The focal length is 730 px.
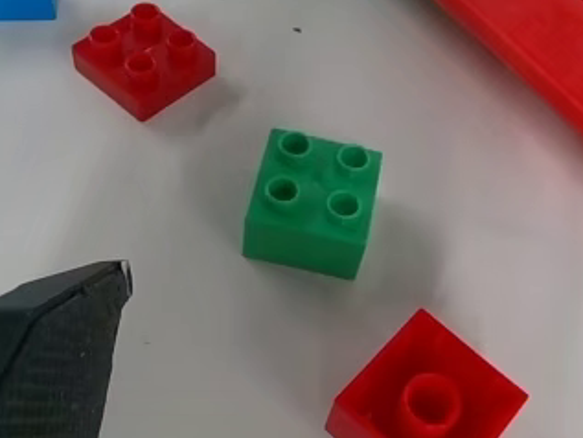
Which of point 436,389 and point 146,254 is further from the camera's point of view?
point 146,254

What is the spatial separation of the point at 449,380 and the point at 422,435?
0.046ft

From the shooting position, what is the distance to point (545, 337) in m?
0.196

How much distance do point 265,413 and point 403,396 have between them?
4.2cm

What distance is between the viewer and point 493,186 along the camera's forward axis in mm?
227

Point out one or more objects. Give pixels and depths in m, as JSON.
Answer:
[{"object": "upturned red block", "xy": [425, 413], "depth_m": 0.160}]

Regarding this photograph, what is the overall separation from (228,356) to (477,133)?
0.113 m

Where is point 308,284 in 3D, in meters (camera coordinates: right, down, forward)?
(0.005, 0.018, 0.204)

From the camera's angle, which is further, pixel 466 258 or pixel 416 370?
pixel 466 258

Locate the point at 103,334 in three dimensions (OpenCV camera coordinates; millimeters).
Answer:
(-24, 15, 94)

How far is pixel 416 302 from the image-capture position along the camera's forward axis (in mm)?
202

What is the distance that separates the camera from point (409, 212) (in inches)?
8.62

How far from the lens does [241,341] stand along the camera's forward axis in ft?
0.633

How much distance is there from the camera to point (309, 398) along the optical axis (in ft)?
0.605

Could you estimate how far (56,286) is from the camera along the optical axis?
0.281 feet

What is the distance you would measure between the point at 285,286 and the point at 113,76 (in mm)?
84

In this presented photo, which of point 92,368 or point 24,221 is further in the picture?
point 24,221

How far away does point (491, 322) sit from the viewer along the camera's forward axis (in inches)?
7.80
